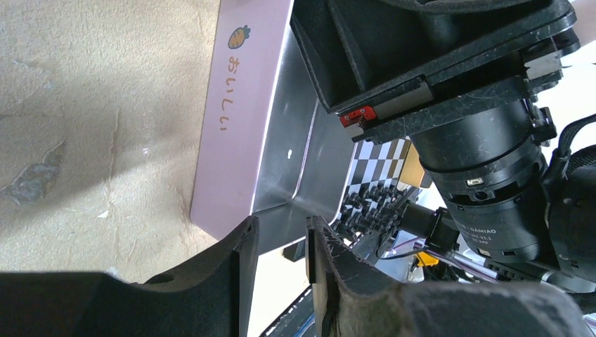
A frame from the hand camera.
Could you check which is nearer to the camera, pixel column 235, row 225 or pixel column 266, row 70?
pixel column 266, row 70
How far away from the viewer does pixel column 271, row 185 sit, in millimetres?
around 253 mm
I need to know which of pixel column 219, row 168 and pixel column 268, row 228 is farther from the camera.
pixel column 268, row 228
